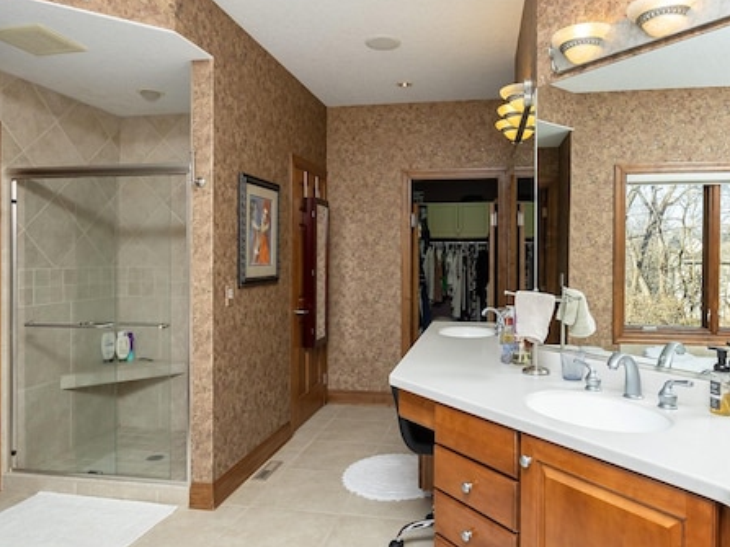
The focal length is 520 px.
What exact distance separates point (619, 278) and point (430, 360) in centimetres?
90

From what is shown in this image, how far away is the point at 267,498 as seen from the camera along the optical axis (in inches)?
116

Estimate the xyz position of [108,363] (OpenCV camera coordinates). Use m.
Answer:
(-1.69, 0.60, 3.66)

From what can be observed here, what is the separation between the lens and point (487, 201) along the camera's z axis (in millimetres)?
6660

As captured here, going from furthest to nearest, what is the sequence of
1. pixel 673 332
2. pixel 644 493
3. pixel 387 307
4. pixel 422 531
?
pixel 387 307, pixel 422 531, pixel 673 332, pixel 644 493

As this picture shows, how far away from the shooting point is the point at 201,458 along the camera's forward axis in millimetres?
2891

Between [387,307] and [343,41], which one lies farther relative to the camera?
[387,307]

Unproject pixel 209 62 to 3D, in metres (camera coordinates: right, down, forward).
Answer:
(-0.81, -1.12, 2.90)

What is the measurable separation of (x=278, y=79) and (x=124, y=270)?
1.81m

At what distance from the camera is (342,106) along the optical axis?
487 cm

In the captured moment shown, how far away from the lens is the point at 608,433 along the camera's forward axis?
1251 mm

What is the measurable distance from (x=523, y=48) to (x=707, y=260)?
178cm

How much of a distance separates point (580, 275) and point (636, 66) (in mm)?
773

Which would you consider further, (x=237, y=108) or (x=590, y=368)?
(x=237, y=108)

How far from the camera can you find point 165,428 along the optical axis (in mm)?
3848

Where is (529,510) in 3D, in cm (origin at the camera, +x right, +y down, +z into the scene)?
(46, 65, 139)

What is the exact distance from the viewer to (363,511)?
2738mm

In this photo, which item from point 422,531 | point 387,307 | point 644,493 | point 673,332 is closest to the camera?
point 644,493

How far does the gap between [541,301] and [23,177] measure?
3018 mm

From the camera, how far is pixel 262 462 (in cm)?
346

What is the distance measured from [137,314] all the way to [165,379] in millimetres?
551

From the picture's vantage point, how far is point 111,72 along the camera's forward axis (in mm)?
3209

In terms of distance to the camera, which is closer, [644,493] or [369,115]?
[644,493]
